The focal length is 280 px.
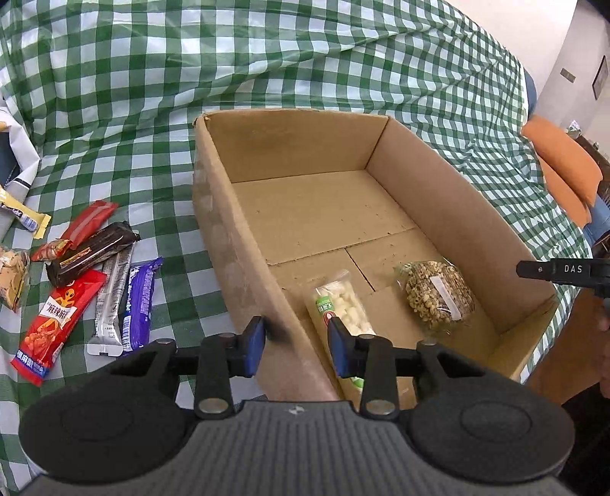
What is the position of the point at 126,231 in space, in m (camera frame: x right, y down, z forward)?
(-0.195, -0.027, 0.279)

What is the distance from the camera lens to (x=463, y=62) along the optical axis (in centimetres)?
61.2

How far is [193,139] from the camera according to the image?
43.0cm

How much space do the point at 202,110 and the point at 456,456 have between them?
0.552 m

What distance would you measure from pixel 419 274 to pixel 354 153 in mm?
216

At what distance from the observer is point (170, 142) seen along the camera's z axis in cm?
41.0

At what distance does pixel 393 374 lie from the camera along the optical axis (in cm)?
7.2

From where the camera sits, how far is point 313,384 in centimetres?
12.4

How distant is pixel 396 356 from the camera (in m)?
0.089

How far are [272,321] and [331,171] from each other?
12.72 inches

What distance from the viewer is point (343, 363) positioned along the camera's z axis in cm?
9.9

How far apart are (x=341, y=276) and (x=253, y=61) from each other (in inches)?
16.11

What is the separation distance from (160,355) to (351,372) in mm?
67

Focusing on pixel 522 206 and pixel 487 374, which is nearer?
pixel 487 374

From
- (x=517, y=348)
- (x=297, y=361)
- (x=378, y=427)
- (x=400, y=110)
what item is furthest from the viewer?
(x=400, y=110)

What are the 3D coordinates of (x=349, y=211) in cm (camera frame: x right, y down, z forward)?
(6.7, -5.8, 36.8)

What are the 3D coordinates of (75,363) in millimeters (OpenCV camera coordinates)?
(-209, 101, 189)

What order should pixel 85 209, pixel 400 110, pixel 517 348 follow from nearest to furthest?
pixel 517 348 → pixel 85 209 → pixel 400 110

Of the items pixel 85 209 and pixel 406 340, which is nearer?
pixel 406 340

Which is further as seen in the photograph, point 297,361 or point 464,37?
point 464,37

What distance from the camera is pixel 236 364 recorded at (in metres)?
0.091

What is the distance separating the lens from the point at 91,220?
0.891 feet

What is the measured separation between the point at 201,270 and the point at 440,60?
0.803 metres
